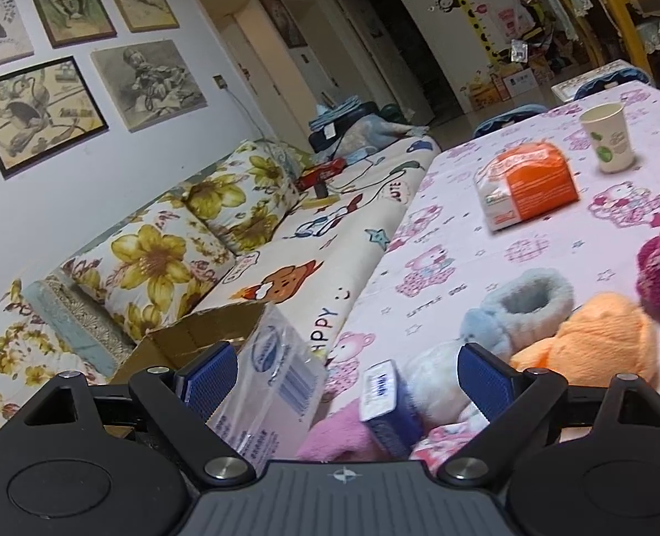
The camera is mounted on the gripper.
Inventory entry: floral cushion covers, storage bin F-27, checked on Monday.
[request] depth of the point at (300, 364)
[reply] Approximately 0.35 m
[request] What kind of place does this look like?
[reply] A home living room
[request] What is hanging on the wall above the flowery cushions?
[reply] Several pictures are hanging on the wall above the cushions.
[request] Along the viewing direction, how far away is the point at (238, 204)?
[reply] Approximately 1.47 m
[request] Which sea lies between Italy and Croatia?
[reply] The Adriatic Sea lies between Italy and Croatia.
[request] Please tell me the depth of the orange tissue pack at (529, 186) as seen from the camera.
[reply] Approximately 0.43 m
[request] Nearer to camera: the orange plush at (593, 341), or the blue-grey slipper at (524, 302)?
[reply] The orange plush
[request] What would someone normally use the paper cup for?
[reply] Drinking
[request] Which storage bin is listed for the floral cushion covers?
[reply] The floral cushion covers are listed in storage bin F-27.
